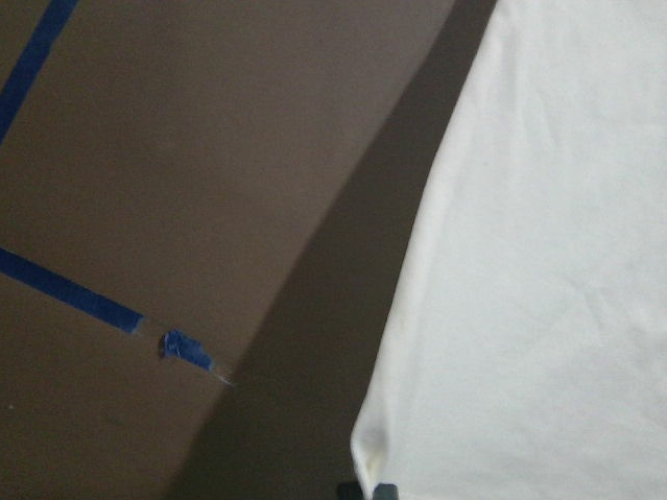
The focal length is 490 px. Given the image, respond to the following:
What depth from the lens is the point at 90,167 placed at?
0.211 metres

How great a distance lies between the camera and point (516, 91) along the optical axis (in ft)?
0.741

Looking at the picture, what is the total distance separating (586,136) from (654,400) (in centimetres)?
13.0

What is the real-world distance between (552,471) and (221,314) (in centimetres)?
16.9

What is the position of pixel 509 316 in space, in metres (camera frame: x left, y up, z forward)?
(-0.082, -0.031, 0.226)

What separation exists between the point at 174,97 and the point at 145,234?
0.201 ft

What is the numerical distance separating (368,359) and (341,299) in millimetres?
31

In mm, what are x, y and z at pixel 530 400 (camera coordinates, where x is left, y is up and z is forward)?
(-91, -70, 224)

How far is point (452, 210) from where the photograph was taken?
0.224 metres

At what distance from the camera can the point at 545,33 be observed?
0.742ft

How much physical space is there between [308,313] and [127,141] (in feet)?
0.360

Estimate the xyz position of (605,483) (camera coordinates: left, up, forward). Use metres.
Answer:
(-0.128, -0.110, 0.227)

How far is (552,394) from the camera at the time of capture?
22.5cm

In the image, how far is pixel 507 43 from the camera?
22.5 centimetres

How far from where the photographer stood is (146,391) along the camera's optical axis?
216mm

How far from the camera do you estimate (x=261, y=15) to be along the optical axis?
0.704ft

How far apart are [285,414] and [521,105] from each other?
0.589ft

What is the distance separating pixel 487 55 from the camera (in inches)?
8.83
